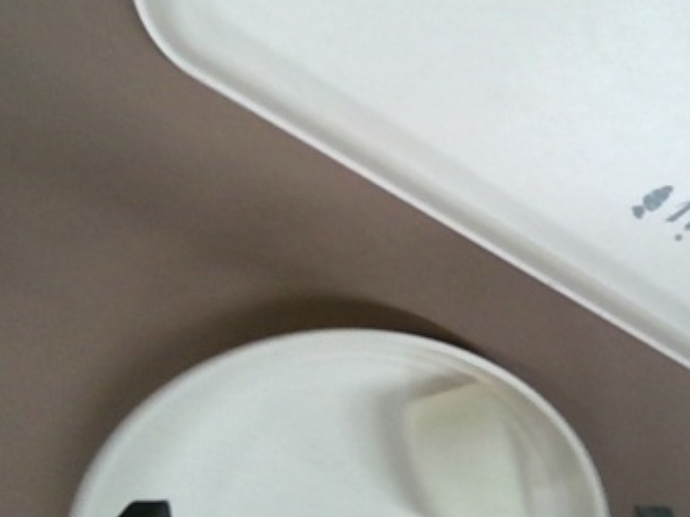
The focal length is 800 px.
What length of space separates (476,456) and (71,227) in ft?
0.535

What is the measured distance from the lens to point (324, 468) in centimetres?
31.2

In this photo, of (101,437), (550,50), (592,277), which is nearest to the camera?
(550,50)

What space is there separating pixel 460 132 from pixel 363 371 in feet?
0.311

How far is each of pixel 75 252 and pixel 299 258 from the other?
7.7 cm

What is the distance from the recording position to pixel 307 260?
0.290m

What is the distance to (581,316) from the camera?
296 mm

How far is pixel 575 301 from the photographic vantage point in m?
0.294

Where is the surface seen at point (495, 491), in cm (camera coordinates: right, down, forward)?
(5.4, 8.3, 27.9)

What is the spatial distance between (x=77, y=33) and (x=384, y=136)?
10.4 cm

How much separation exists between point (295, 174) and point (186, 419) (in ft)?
0.320

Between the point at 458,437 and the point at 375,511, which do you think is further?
the point at 375,511

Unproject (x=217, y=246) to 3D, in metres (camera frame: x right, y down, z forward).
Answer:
(-0.044, -0.004, 0.289)

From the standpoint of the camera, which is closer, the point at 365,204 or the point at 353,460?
the point at 365,204

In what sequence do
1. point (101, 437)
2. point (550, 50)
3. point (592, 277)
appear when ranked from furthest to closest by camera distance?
1. point (101, 437)
2. point (592, 277)
3. point (550, 50)

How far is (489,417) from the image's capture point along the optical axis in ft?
0.963

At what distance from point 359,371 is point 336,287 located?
0.109 feet

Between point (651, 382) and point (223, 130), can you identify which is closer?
point (223, 130)

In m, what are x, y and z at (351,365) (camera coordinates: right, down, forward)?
(0.003, 0.039, 0.298)

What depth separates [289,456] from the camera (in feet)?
1.017

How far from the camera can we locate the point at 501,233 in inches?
11.23

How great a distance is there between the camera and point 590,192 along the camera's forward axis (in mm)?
281

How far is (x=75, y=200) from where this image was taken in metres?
0.285
